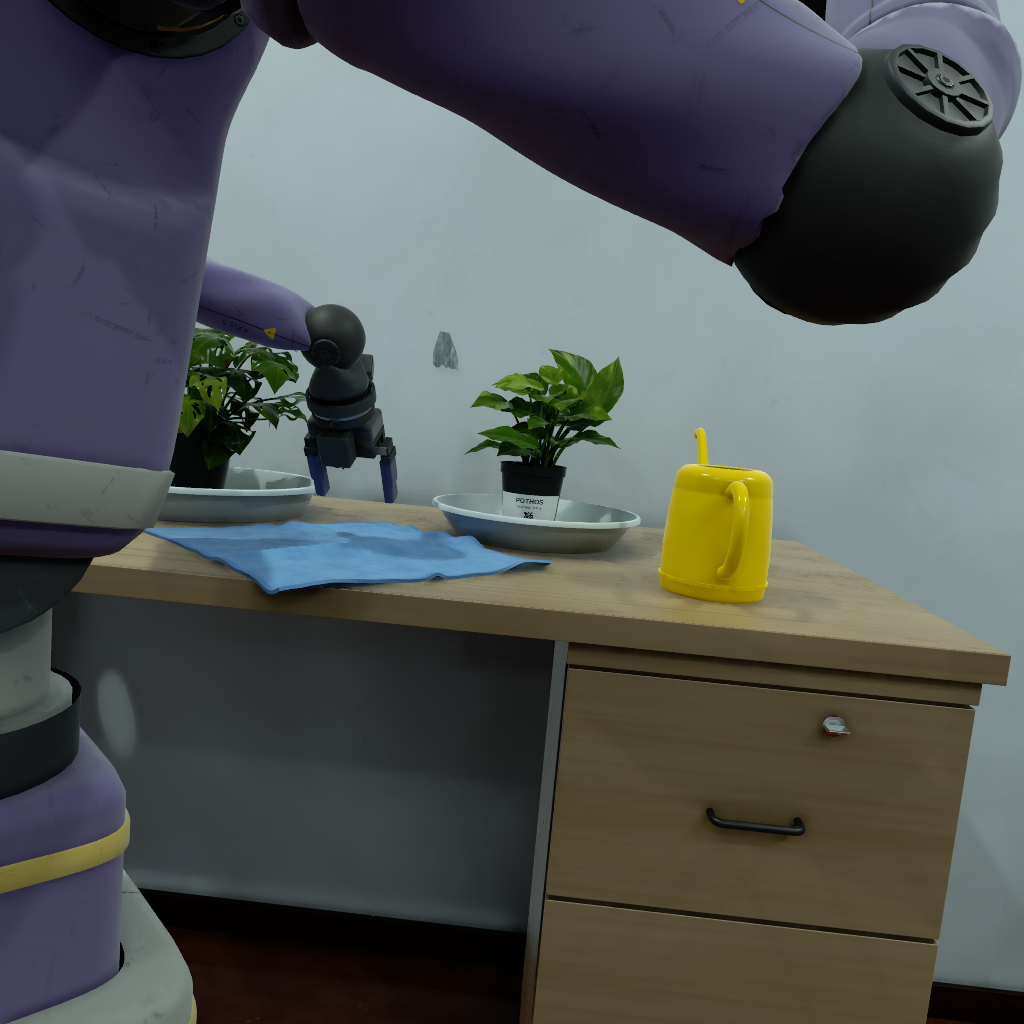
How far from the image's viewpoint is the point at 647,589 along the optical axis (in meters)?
0.80

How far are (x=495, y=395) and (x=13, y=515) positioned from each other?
774 millimetres

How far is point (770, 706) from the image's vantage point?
690 mm

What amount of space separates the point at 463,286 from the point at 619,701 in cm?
78.1

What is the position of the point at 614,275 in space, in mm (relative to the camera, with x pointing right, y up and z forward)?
(153, 353, 1262)

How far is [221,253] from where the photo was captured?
1.29 metres

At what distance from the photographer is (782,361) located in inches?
49.71

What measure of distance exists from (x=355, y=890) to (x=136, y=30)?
4.420 feet

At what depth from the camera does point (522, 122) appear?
260 mm

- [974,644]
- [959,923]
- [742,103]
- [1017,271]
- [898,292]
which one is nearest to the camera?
[742,103]

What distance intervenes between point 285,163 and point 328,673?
79.0 centimetres

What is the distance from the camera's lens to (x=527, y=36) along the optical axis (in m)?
0.24

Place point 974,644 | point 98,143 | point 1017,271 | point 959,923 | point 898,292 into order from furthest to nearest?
point 959,923 → point 1017,271 → point 974,644 → point 98,143 → point 898,292

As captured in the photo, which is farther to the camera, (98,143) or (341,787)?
(341,787)

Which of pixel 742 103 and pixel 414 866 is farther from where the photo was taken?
pixel 414 866

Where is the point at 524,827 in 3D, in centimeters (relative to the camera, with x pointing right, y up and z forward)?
(2.0, -51.1, 137.0)

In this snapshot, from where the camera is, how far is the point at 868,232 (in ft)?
0.79

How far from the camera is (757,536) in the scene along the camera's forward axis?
0.76 metres

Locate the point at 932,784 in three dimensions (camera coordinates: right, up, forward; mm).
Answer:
(343, -222, 689)

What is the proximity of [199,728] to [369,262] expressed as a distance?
796 mm

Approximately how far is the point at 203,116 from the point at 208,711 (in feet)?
3.91

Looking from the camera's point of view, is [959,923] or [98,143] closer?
[98,143]

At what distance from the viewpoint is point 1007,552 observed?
127.6 cm
